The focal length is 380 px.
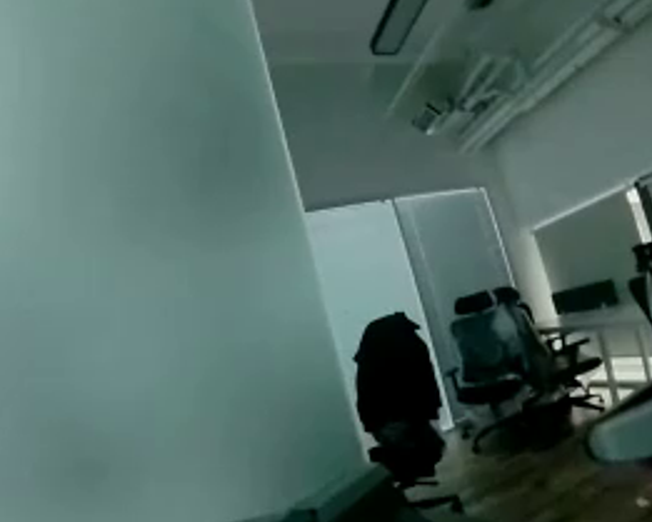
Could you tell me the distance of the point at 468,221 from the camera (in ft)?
12.49

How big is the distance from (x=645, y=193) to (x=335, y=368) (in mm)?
3486

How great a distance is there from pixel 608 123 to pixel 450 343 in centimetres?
244.9

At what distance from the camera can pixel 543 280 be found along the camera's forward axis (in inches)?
146.73

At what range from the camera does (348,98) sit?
378.0cm

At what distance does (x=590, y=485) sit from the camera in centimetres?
145.4

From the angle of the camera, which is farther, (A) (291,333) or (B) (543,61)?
(B) (543,61)

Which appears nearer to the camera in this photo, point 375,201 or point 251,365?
point 251,365

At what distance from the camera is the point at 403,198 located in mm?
3679

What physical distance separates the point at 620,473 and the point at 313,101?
3.88m

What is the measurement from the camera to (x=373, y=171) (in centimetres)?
364.1

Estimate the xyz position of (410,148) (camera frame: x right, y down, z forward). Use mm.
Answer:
(861, -1179, 3817)

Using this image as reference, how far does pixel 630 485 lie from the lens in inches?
51.16

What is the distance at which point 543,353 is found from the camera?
253.7cm

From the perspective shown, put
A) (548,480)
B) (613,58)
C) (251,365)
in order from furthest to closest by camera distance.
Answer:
(613,58) > (548,480) > (251,365)

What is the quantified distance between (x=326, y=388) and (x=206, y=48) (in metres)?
0.28

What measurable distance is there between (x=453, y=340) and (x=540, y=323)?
1.19 meters

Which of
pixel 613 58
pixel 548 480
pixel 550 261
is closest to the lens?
pixel 548 480

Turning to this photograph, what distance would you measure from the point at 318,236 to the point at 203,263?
3166 millimetres

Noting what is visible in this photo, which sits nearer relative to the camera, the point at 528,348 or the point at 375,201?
the point at 528,348

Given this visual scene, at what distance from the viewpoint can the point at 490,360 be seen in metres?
2.84

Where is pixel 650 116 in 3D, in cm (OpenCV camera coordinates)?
(248.0, -124.4, 231.5)

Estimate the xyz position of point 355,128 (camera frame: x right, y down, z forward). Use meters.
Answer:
(0.287, -1.327, 3.714)
